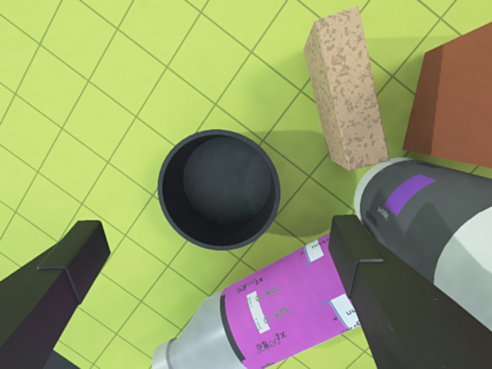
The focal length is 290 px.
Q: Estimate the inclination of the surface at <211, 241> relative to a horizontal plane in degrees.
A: 85 degrees.
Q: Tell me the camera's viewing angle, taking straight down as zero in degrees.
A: 13 degrees.
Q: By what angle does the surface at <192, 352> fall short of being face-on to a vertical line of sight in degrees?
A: 39 degrees.
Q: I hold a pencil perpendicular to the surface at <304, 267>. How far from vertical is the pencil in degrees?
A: 62 degrees.
